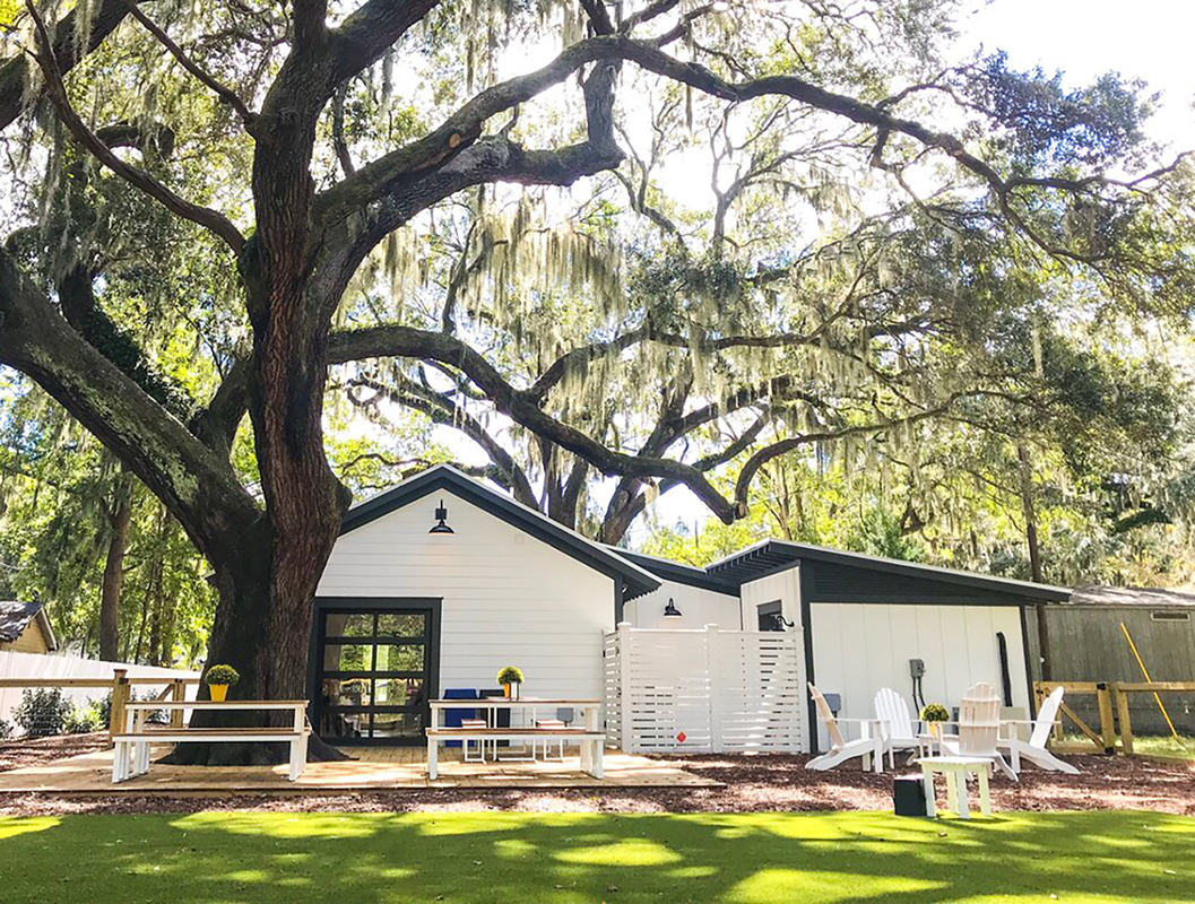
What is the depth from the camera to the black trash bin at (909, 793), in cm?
634.8
